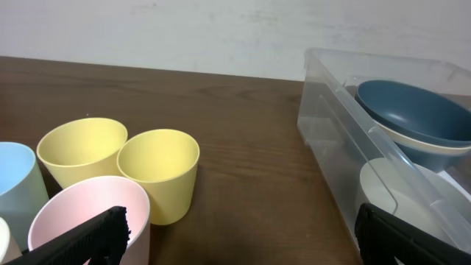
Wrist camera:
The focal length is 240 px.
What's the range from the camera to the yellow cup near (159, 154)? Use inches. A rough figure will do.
Estimated at 11 in.
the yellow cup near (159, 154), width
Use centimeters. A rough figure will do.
I'd estimate 6 cm.
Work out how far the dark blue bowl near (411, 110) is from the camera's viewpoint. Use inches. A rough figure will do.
The dark blue bowl near (411, 110) sits about 16 in away.
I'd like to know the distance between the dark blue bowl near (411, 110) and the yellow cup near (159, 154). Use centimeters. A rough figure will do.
Estimated: 41 cm.
